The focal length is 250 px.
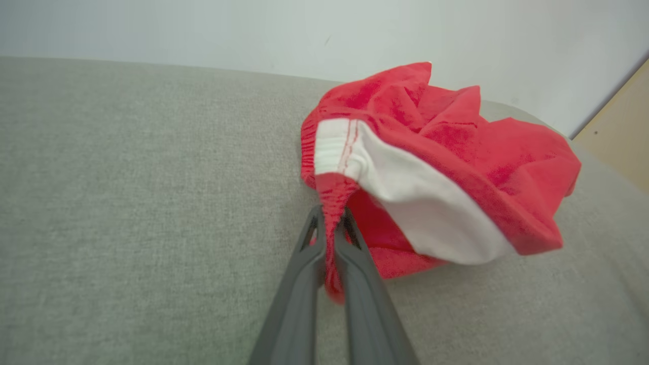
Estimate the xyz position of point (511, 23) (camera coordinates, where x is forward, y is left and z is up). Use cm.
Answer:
(66.0, -52.1, 41.9)

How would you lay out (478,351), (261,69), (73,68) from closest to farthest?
1. (478,351)
2. (73,68)
3. (261,69)

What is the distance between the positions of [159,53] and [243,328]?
0.566 meters

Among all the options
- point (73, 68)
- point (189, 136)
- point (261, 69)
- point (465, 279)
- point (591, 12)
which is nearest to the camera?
point (465, 279)

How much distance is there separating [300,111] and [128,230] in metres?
0.165

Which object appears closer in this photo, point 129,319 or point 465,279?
point 129,319

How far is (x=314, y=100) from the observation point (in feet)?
0.870

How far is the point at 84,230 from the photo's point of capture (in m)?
0.116

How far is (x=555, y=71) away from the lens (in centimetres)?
83.4

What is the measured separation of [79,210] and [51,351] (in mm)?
66

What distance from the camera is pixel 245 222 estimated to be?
5.45 inches

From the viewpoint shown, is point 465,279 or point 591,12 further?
point 591,12

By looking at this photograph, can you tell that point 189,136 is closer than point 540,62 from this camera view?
Yes

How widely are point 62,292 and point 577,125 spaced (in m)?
1.578

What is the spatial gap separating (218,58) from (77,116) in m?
0.406

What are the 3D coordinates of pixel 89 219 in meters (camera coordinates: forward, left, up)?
(0.120, 0.116, -0.022)

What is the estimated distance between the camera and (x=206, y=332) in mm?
100

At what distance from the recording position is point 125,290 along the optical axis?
0.339ft

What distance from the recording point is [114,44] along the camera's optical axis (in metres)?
0.449

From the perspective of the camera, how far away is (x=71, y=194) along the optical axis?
5.01 inches

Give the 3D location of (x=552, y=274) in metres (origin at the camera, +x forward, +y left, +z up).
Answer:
(0.159, -0.153, -0.066)

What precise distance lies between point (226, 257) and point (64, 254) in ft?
0.231

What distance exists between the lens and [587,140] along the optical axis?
1006 mm
